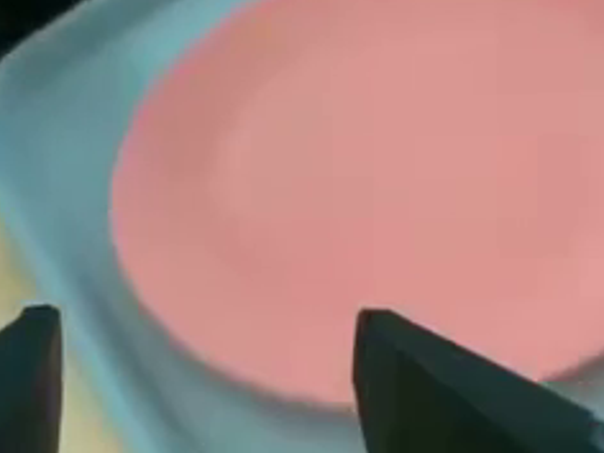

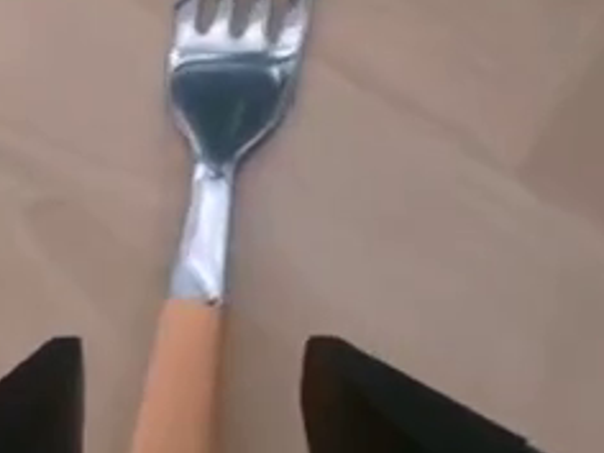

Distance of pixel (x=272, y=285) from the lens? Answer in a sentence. The depth is 15.1 centimeters.
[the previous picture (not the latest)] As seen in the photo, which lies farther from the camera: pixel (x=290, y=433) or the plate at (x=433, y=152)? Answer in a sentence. It would be the plate at (x=433, y=152).
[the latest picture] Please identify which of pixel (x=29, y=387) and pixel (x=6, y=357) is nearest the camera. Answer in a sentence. It looks like pixel (x=29, y=387) is nearer.
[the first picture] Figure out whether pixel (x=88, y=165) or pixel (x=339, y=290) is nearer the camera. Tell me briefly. pixel (x=339, y=290)
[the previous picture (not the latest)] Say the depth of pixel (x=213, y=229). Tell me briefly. About 37.5 centimeters from the camera.
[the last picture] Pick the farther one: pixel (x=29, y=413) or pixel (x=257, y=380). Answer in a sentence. That's pixel (x=257, y=380).
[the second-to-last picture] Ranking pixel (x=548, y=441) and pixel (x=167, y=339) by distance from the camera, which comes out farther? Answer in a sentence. Pixel (x=167, y=339) is deeper.
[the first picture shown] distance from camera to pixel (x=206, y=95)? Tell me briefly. Looks like 42.4 centimeters.
